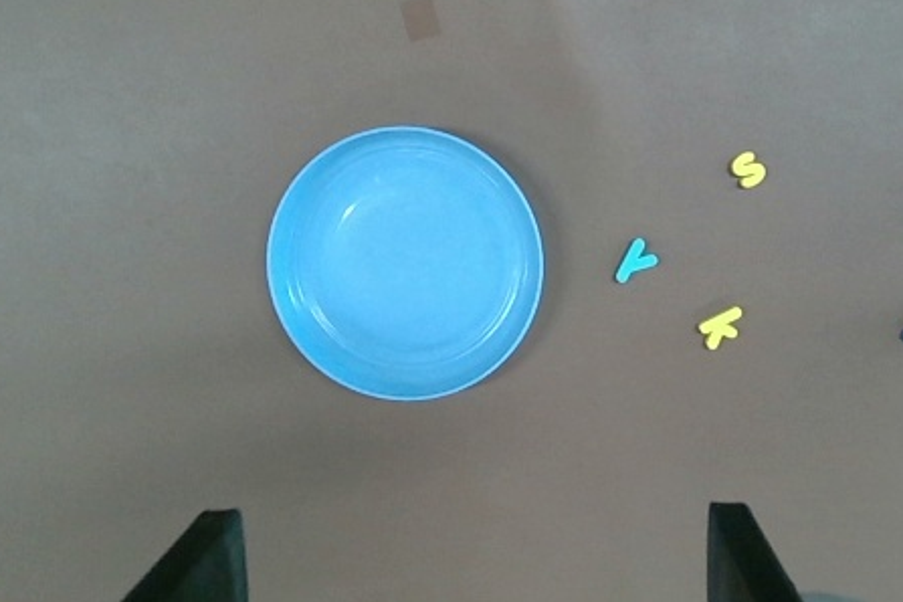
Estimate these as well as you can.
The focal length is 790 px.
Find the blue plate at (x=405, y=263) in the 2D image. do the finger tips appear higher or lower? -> lower
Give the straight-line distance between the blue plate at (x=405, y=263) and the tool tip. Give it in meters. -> approximately 0.424 metres
